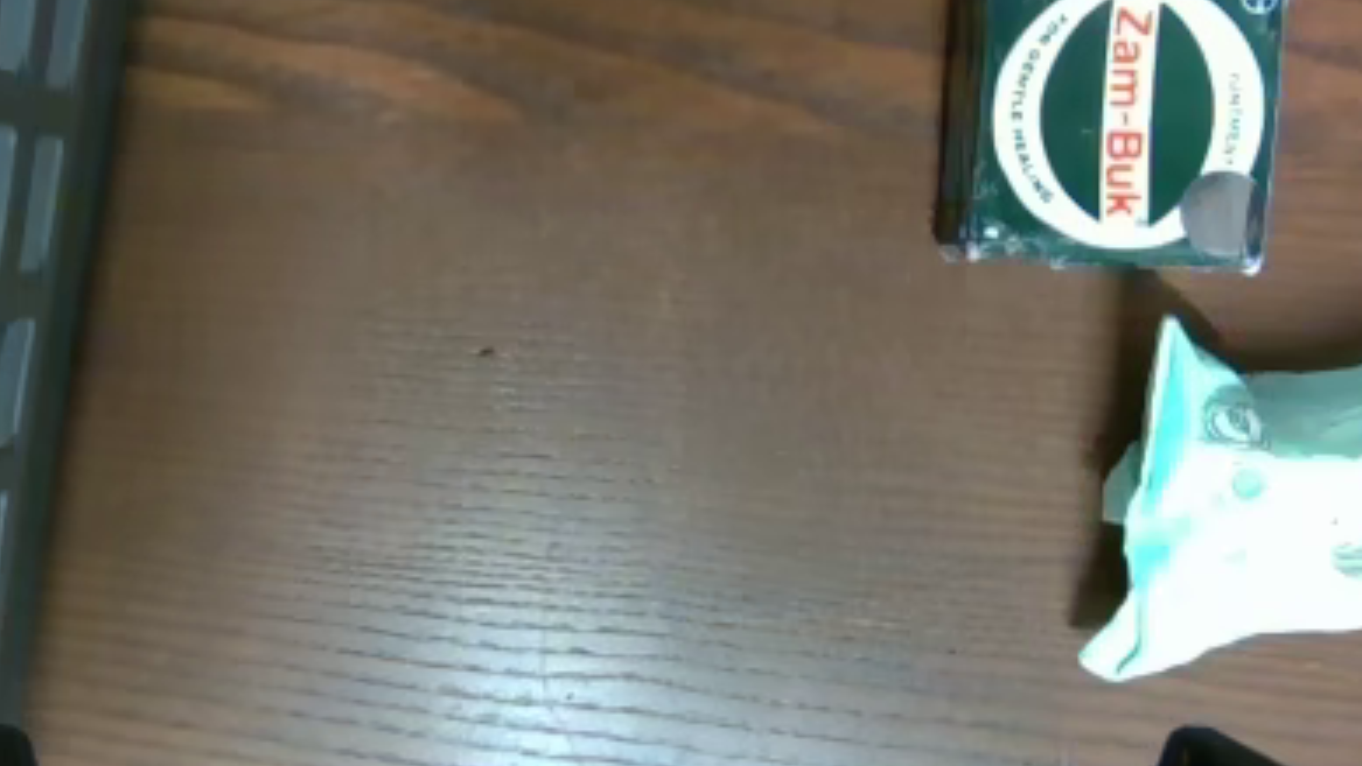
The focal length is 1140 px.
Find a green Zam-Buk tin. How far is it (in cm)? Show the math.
Pixel: (1115, 75)
Opposite edges: (951, 97), (1276, 120)
Apparent span = √((1276 − 951)² + (120 − 97)²) = 326 px
True span ≈ 6.5 cm
Depth = focal length × true span ÷ apparent span = 1140 × 6.5 ÷ 326 = 22.7 cm
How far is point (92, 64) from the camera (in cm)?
25.5
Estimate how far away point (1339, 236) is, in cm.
25.6
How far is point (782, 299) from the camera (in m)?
0.265
